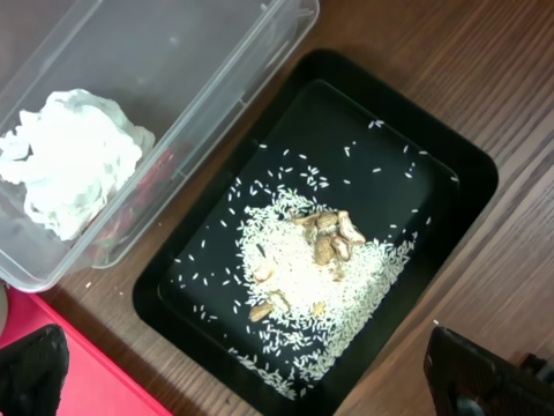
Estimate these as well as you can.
Determine how far the end effector tips are from the black tray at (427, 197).
The gap between the jaw tips and the black tray is about 0.285 m.

